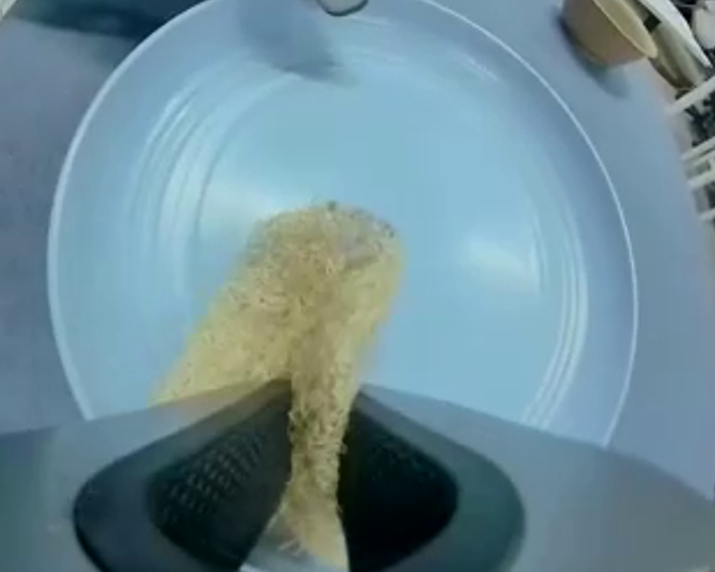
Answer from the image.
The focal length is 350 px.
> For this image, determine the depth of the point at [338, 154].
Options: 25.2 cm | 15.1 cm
15.1 cm
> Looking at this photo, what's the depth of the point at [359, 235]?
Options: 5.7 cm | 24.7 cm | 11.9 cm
11.9 cm
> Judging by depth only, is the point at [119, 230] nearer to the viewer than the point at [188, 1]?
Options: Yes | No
Yes
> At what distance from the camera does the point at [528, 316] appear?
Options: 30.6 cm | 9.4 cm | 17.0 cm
17.0 cm
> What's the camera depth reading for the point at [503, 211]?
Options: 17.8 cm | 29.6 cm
17.8 cm
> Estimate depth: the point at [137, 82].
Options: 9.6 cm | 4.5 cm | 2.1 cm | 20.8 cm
9.6 cm
